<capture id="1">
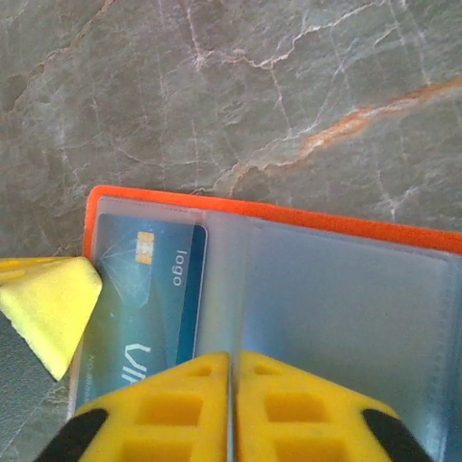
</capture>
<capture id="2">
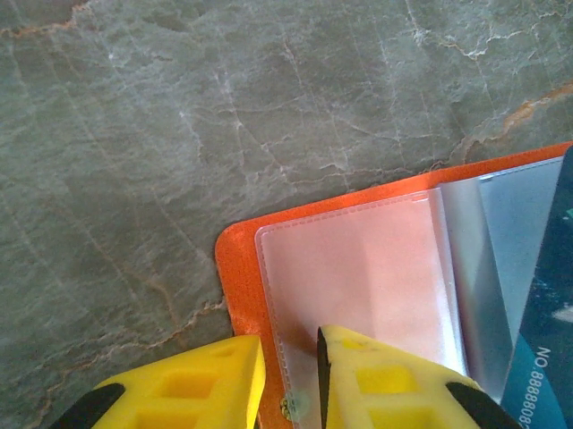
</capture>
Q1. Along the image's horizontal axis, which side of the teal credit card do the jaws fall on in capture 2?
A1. Left.

